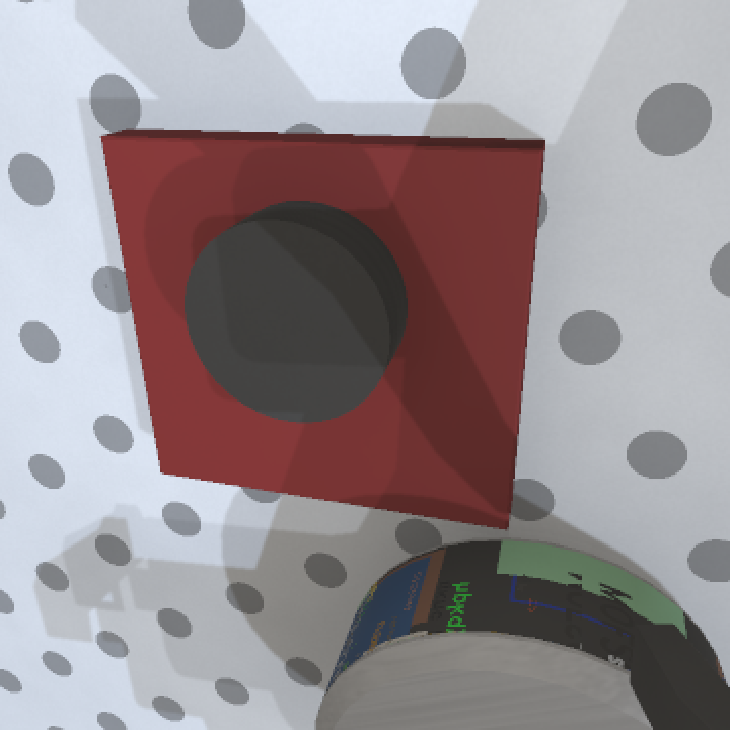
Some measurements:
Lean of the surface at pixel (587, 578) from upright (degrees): 0
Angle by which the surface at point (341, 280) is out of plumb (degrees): 90
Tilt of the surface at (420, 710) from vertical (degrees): 90
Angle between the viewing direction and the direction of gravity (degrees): 31
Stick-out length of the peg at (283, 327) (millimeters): 13
